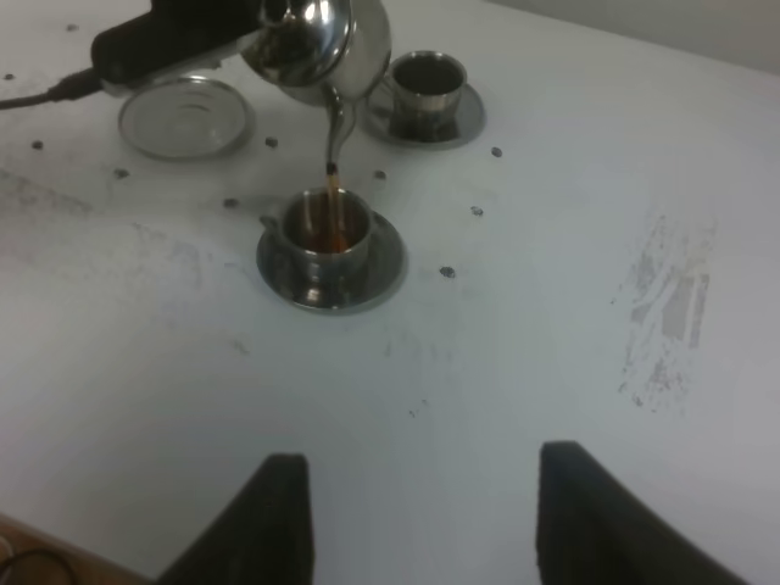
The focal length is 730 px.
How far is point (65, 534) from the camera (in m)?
0.09
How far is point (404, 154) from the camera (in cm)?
55.8
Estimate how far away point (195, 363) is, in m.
0.43
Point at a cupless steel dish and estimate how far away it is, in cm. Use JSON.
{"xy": [185, 118], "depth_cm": 56.3}
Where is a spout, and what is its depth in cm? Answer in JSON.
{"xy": [335, 121], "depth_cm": 40.6}
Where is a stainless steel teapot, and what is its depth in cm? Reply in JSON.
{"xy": [318, 43], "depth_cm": 36.1}
